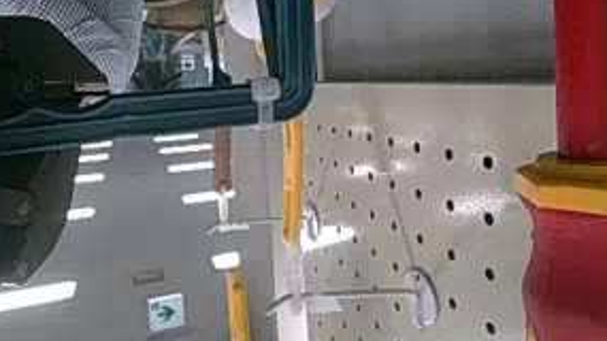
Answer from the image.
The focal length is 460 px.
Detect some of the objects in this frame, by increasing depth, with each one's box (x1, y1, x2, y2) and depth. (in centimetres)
yellow handled tool: [283, 117, 305, 247]; 24.8 cm
metal pegboard hook: [264, 266, 439, 328]; 28.9 cm

